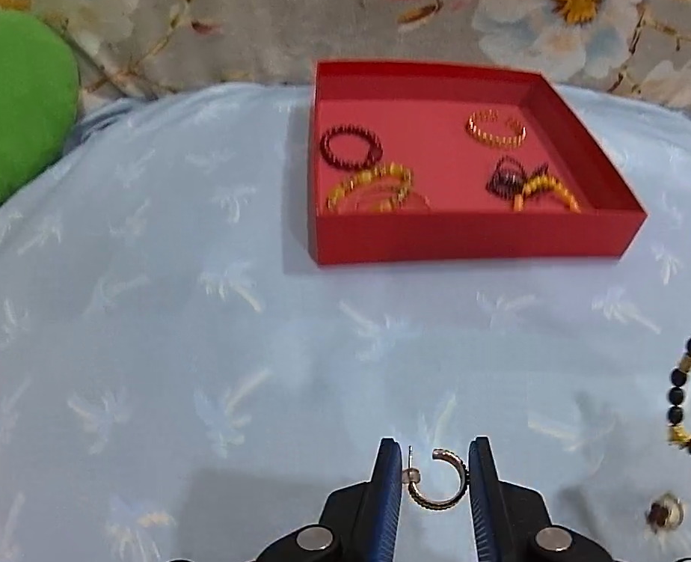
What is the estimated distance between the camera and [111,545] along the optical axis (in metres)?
0.173

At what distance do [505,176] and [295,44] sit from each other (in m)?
0.329

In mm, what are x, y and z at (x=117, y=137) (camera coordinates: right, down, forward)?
(-251, -157, 439)

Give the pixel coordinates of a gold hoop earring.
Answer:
(437,480)

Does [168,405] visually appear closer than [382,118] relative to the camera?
Yes

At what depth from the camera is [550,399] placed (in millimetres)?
227

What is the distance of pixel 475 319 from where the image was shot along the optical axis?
26.9cm

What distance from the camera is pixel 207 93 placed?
0.490 metres

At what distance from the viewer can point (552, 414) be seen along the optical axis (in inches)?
8.68

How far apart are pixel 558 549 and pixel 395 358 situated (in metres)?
0.189

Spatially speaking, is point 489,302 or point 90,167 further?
point 90,167

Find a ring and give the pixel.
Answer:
(665,512)

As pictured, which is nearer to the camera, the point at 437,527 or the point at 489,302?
the point at 437,527

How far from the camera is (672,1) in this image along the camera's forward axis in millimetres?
406

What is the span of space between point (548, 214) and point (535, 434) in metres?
0.146

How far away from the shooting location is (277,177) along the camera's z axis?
14.92 inches

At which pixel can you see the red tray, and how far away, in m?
(470, 239), 0.296 m

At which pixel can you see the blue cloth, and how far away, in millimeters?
(134,370), 246 millimeters

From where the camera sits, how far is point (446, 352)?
251mm

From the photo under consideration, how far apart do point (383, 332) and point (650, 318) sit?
19.1cm

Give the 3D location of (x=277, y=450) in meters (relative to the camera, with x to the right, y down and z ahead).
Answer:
(-0.035, 0.081, 0.212)
